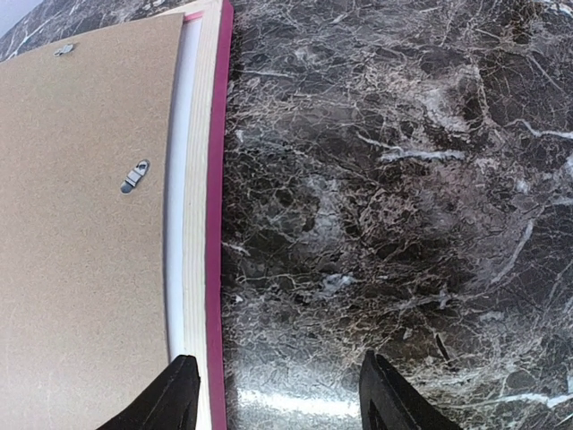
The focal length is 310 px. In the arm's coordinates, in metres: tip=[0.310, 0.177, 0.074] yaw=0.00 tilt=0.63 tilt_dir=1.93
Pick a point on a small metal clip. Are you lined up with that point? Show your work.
Small metal clip: at (134, 176)
Where the gripper would land if it went straight down: (310, 329)
Offset right in the picture ≈ -0.096 m
Offset up in the picture ≈ 0.084 m
Picture right, in the arm's axes = (cos(yaw), sin(yaw)) = (cos(0.00), sin(0.00)) = (1.000, 0.000)
Picture up, in the arm's axes = (-sin(yaw), cos(yaw)) = (0.000, 1.000)
Move = offset right × picture right + offset up × picture up = -0.096 × (1.000, 0.000) + 0.084 × (0.000, 1.000) = (-0.096, 0.084) m
New position = tip + move = (0.310, 0.177) + (-0.096, 0.084) = (0.214, 0.261) m
Length of the move = √((-0.096)² + 0.084²) = 0.128 m
Lined up (within 0.02 m)? 0.128 ≥ 0.02, so no
